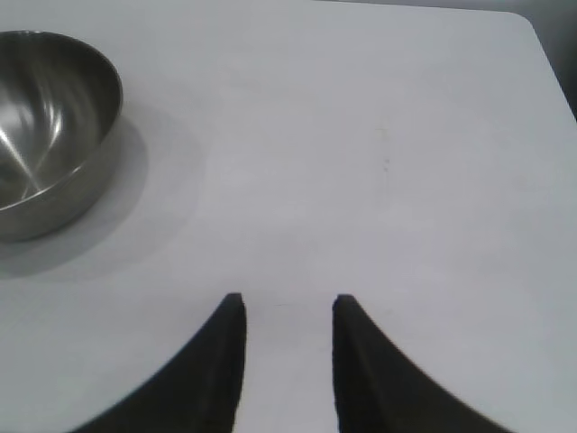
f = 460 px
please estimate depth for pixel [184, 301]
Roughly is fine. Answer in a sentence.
It's roughly 354 mm from the lens.

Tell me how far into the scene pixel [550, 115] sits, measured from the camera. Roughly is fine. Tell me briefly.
Looks like 482 mm.

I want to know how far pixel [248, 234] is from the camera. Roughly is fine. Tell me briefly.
391 mm.

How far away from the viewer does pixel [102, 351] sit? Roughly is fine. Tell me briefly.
Roughly 331 mm.

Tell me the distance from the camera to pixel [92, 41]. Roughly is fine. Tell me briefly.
550 mm, roughly.

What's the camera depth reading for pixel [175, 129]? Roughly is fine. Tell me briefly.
465 mm, roughly.

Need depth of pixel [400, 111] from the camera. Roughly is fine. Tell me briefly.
484 mm.

